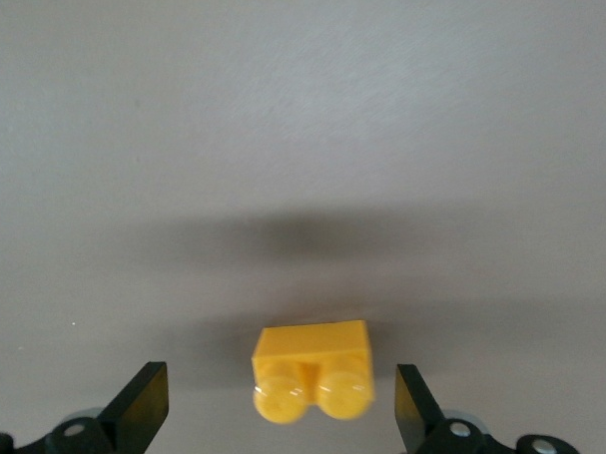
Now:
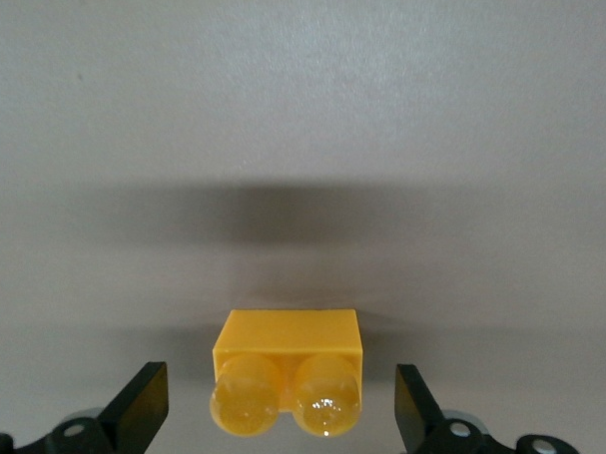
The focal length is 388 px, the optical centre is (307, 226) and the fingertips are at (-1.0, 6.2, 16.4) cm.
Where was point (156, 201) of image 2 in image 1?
[194, 237]
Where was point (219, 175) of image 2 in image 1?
[244, 211]
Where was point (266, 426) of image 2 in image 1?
[298, 416]
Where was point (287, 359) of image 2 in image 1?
[310, 362]
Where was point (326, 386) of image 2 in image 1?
[343, 380]
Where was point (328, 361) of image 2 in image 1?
[344, 362]
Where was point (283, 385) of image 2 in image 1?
[309, 382]
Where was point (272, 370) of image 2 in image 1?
[299, 371]
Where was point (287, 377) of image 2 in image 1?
[312, 375]
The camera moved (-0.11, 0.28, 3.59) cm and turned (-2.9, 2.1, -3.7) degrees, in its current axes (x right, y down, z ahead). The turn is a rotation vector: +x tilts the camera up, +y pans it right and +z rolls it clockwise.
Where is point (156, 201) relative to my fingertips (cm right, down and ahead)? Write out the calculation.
In image 1: (194, 237)
Lens distortion: small
Without the rotation = (194, 237) rotated by (2.9, -2.1, 3.7) degrees = (179, 210)
Shift in x = 179 - 156 = 23 px
Pixels from centre = 179 - 307 = -128 px
Depth = (focal length × move right - pixels from centre × move ahead) / shift = (388 × (-0.11) - (-128) × 3.59) / 23 = (-42.68 - (-459.52)) / 23 = 416.84 / 23 = 18.1 cm
Right of the camera = (x - centre x) × depth / focal length = (156 - 307) × 18.1 / 388 = -7.0 cm
Down from the camera = (y - centre y) × depth / focal length = (201 - 226) × 18.1 / 388 = -1.2 cm
From the fingertips = (right, down, depth) - fingertips = (-7.0, -1.2, 18.1) - (-1.0, 6.2, 16.4) = (-6.0, -7.4, 1.7) cm
If I closed now, would that point be between the fingertips? no
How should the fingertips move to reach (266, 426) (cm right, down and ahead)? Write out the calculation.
In image 1: (298, 416)
Lens distortion: small
Without the rotation = (298, 416) rotated by (2.9, -2.1, 3.7) degrees = (273, 391)
Shift in y = 391 - 426 = -35 px
Pixels from centre = 391 - 226 = 165 px
Depth = (focal length × move down - pixels from centre × move ahead) / shift = (388 × 0.28 - 165 × 3.59) / (-35) = (108.64 - 592.35) / (-35) = -483.71 / (-35) = 13.8 cm
Right of the camera = (x - centre x) × depth / focal length = (266 - 307) × 13.8 / 388 = -1.5 cm
Down from the camera = (y - centre y) × depth / focal length = (426 - 226) × 13.8 / 388 = 7.1 cm
From the fingertips = (right, down, depth) - fingertips = (-1.5, 7.1, 13.8) - (-1.0, 6.2, 16.4) = (-0.5, 0.9, -2.6) cm
If I closed now, would that point be between the fingertips? maybe
